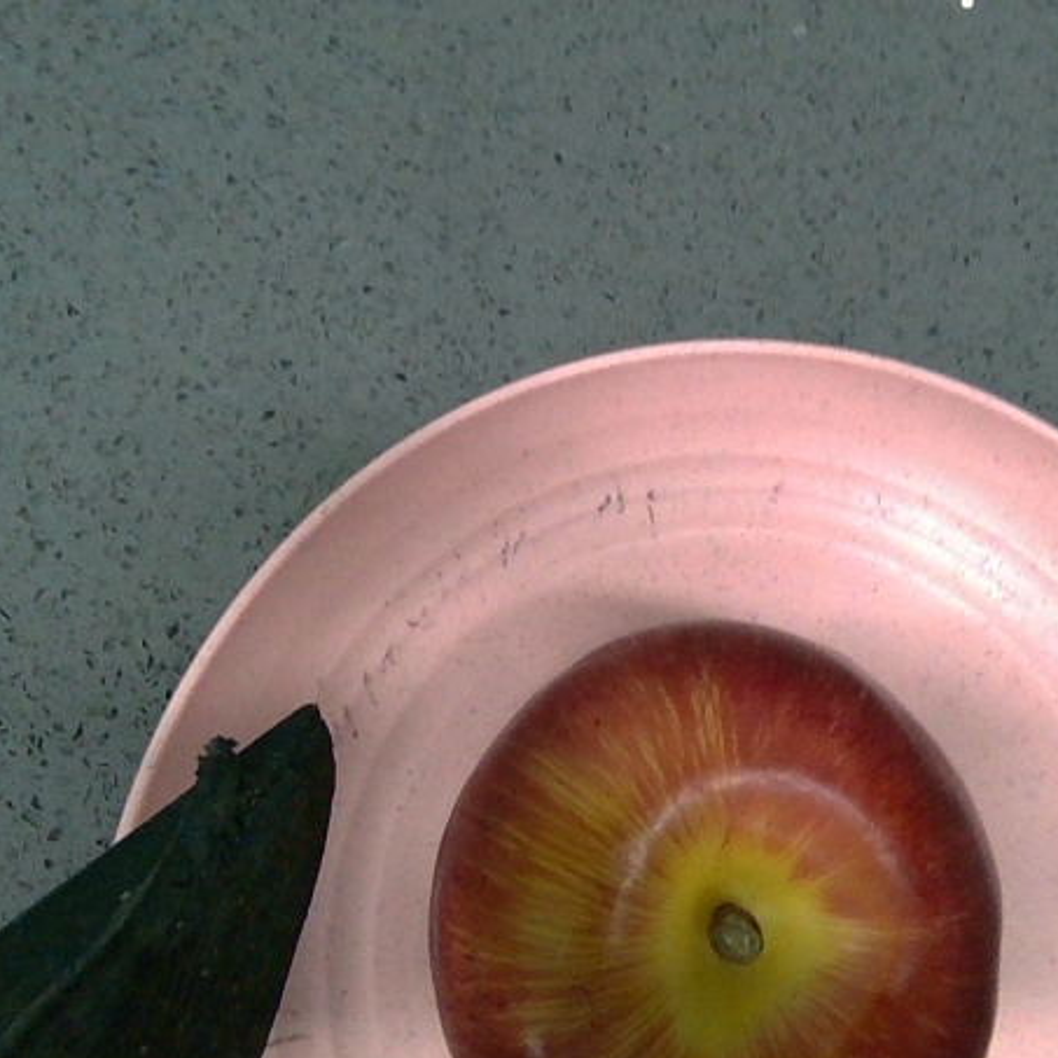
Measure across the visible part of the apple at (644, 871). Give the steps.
Physical size ~ 7.0 cm
Edge pixels: (435, 871), (993, 871)
Apparent size = 993 - 435 = 558 px
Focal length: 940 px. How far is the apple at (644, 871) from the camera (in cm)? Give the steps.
Depth = focal length * physical size / apparent size = 940 * 7.0 / 558 = 11.8 cm
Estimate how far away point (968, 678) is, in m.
0.20
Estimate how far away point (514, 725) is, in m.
0.13
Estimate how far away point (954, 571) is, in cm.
19.8
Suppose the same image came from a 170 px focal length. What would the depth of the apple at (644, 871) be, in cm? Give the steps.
Depth = focal length * physical size / apparent size = 170 * 7.0 / 558 = 2.1 cm
